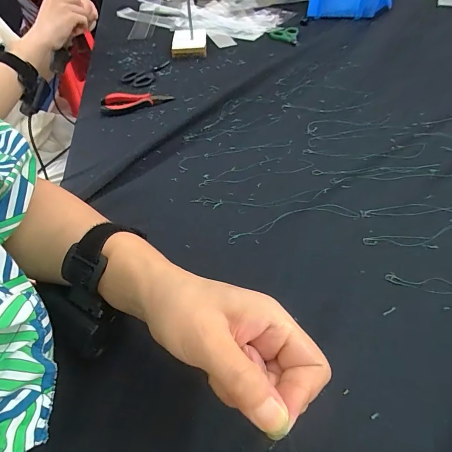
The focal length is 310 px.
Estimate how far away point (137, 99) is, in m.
0.52
